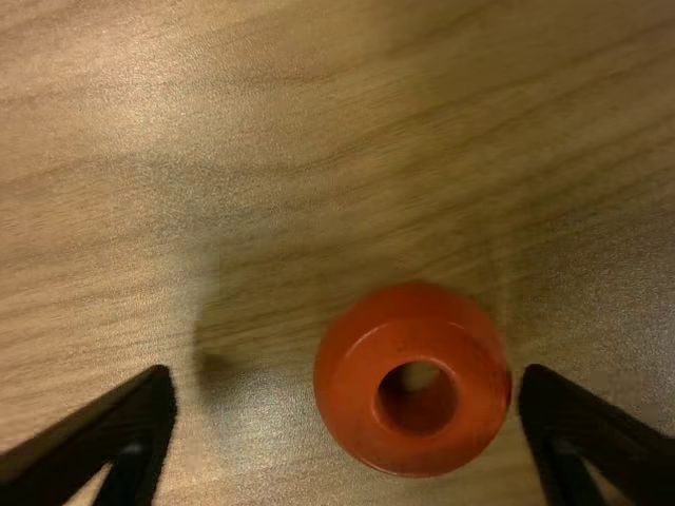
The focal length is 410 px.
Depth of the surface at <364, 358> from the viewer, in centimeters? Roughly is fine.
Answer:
8 cm from the camera.
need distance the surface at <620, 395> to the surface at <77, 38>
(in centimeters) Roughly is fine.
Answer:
Around 15 cm, point to point.
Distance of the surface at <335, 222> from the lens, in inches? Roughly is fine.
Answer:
It's about 4 in away.
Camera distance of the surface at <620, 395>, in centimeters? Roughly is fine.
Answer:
I'd estimate 10 cm.
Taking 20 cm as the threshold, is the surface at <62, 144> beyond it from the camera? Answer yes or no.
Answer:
no
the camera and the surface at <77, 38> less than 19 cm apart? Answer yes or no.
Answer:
yes
